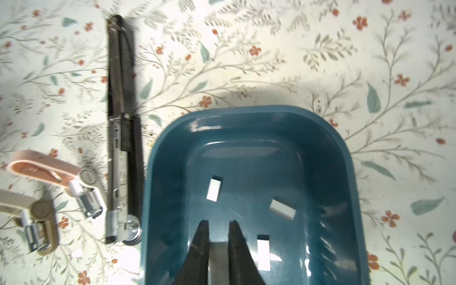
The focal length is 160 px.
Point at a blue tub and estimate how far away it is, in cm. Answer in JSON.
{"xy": [274, 150], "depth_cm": 18.6}
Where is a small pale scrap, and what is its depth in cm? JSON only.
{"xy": [279, 208], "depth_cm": 17.6}
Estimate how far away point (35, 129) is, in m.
0.256
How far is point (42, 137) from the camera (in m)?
0.251
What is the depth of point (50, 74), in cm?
26.7
